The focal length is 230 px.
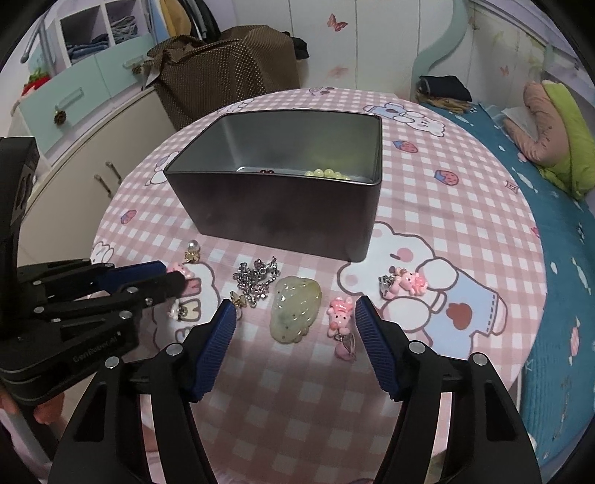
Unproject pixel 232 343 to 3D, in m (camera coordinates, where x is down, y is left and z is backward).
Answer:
(0.061, 0.039, -0.134)

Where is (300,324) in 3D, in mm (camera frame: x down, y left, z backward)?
(46, -4, -132)

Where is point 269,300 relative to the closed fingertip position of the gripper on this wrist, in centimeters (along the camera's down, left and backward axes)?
(-0.1, 1.7, -2.0)

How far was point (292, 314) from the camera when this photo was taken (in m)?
0.134

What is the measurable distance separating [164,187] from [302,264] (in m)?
0.206

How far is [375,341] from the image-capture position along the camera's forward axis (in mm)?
84

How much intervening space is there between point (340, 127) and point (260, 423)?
0.720 feet

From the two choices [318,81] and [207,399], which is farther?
[318,81]

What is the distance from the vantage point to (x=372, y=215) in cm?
12.2

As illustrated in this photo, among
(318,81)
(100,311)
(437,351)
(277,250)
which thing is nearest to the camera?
(100,311)

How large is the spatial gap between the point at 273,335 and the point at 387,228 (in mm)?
118

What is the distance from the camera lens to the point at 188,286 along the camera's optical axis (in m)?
0.162

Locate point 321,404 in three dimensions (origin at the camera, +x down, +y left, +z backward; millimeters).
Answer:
(88, -16, -107)

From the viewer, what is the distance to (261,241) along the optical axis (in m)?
0.173

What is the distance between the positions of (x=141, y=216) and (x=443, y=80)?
1.597 meters

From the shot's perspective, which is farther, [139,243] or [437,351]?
[139,243]

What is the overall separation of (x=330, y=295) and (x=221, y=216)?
94mm

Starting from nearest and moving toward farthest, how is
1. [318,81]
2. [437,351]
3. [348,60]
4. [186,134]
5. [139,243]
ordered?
[437,351]
[139,243]
[186,134]
[348,60]
[318,81]

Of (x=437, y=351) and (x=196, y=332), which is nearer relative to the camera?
(x=196, y=332)

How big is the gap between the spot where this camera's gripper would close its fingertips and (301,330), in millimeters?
13

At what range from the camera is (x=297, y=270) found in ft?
0.526

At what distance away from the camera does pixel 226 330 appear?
10.0cm

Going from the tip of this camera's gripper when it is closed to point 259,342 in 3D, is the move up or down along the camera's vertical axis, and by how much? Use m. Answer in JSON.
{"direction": "down", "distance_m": 0.022}

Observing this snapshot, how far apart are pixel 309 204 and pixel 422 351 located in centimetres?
9.2

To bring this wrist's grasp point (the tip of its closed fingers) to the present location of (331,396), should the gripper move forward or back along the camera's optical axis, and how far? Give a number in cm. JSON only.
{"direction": "back", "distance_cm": 2.0}

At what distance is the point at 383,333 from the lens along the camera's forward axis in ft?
0.267

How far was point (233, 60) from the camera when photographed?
602 millimetres
